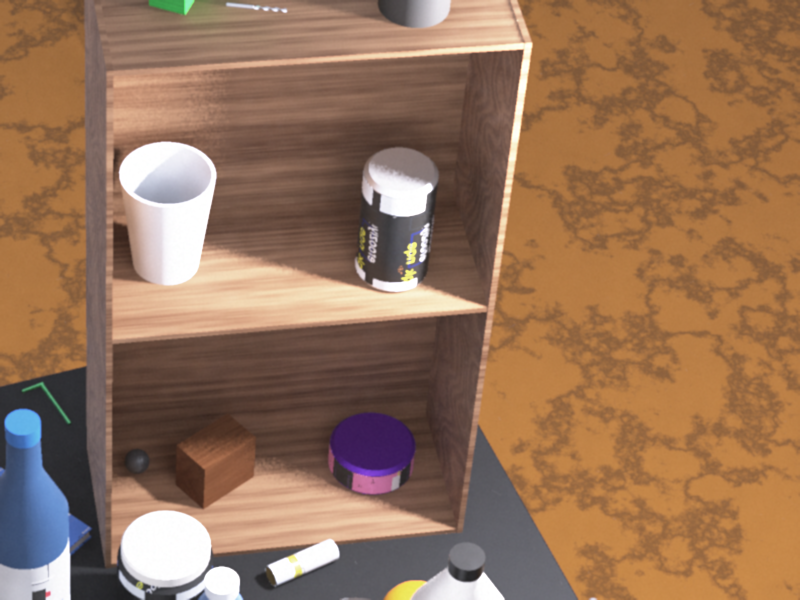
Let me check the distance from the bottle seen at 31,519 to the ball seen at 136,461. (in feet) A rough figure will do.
roughly 1 foot
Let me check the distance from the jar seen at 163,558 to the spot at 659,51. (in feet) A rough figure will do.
roughly 7 feet
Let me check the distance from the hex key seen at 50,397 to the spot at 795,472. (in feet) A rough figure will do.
roughly 4 feet
